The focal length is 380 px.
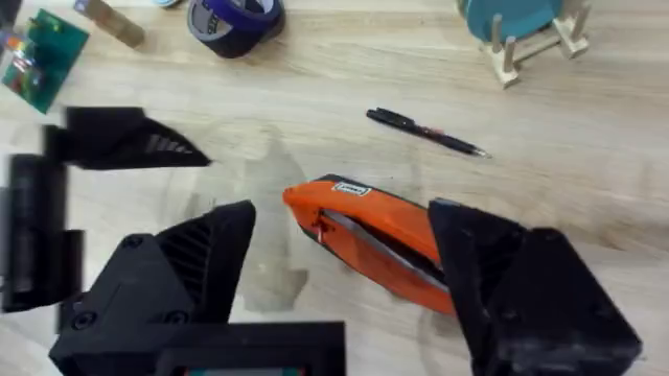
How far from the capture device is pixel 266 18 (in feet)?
1.607

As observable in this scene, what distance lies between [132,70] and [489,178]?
1.834 ft

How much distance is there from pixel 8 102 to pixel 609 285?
95.9cm

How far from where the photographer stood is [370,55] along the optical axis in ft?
1.527

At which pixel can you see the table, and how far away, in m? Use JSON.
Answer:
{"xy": [315, 84], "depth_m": 0.485}

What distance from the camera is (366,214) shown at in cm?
32.4

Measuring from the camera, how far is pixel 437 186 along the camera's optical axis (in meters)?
0.408

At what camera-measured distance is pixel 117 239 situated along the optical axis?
55.2 centimetres

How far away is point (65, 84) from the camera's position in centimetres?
66.2

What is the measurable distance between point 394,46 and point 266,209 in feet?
0.827

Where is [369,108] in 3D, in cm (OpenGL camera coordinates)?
(3.6, 8.8, -45.3)

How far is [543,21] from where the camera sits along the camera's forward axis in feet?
1.257

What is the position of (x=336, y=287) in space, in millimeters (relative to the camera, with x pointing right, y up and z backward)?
(-4, -118, -427)

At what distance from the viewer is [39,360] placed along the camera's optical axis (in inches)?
21.92

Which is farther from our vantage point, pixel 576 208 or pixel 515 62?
pixel 515 62

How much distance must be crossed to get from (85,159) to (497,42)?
0.375 m

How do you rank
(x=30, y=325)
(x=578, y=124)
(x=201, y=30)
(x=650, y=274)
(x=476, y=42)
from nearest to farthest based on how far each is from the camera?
1. (x=650, y=274)
2. (x=578, y=124)
3. (x=476, y=42)
4. (x=201, y=30)
5. (x=30, y=325)

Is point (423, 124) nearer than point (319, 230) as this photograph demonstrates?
No
